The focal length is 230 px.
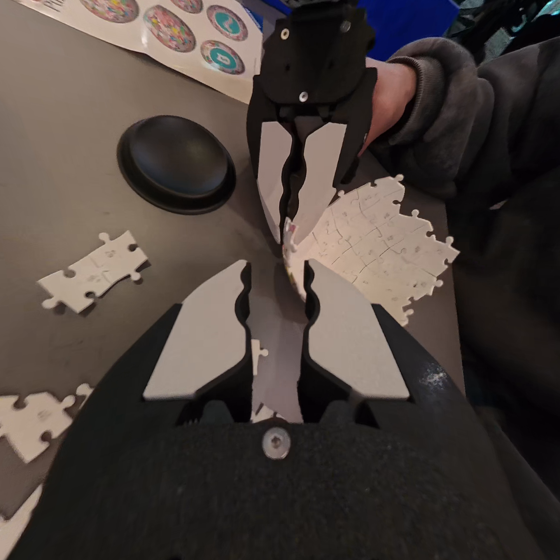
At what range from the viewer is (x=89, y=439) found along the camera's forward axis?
53 mm

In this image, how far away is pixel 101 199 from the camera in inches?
6.62

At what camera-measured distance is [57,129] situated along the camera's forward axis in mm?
167

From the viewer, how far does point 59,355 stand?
139 millimetres

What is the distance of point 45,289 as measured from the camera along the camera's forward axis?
0.143 m

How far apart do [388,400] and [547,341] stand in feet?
1.250

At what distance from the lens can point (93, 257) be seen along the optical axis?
0.155 metres

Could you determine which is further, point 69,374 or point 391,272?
point 391,272

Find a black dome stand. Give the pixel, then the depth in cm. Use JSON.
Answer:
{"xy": [176, 163], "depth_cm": 18.5}

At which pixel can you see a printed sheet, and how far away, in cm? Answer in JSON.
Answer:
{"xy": [181, 33], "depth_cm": 23.1}

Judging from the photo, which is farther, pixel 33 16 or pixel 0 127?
pixel 33 16

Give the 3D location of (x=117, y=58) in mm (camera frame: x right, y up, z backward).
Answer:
(-137, 187, -199)

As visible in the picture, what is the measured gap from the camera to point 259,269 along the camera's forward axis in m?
0.207

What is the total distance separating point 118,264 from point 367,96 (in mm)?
199

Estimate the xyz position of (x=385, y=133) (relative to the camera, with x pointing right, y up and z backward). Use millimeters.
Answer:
(123, 171, -273)

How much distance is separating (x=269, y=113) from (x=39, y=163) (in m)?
0.161

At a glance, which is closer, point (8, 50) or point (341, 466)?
point (341, 466)

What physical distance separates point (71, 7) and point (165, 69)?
76 mm

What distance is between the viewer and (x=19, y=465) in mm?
122
